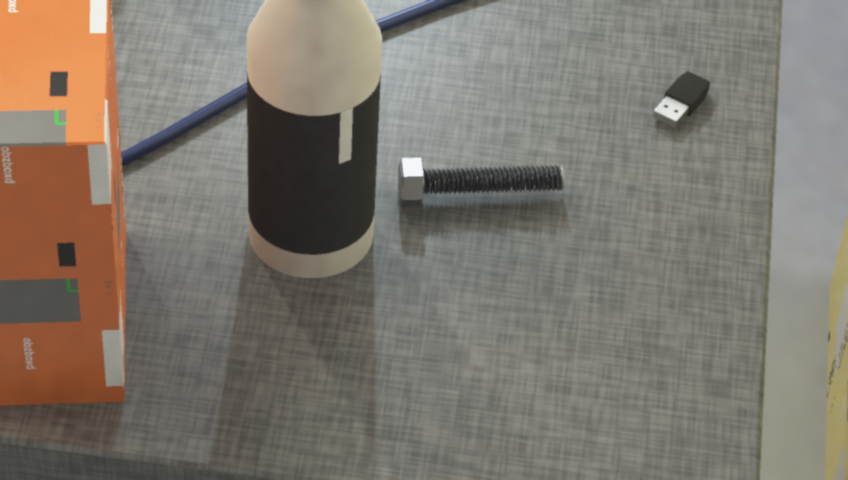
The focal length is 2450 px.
Operator: Camera-to-spot at (758, 127) range? Answer in millimetres. No need to be exact. Spell it out.
Robot: One thousand one hundred twenty-two millimetres
Operator: So how far away from us is the USB stick near (682, 98) in this picture? Answer in millimetres. No need to be exact. Spell it out.
Robot: One thousand one hundred twenty-one millimetres
Operator: From where this photo was taken, how far away is the bolt near (472, 180)? Answer in millimetres. No need to be exact. Spell it out.
Robot: One thousand seventy-four millimetres
Operator: What is the distance between the bolt near (472, 180) and the USB stick near (682, 98), measured point to point? Answer in millimetres. No need to be exact. Spell it out.
Robot: One hundred fifteen millimetres
Operator: Roughly how far is the spot at (494, 360) from the spot at (294, 220) in the actual scene? Answer in millimetres. No need to be exact. Spell it out.
Robot: One hundred two millimetres
Operator: If I'm looking through this camera, how far away is the spot at (748, 178)? Answer in millimetres. No need to be exact. Spell it out.
Robot: One thousand one hundred millimetres
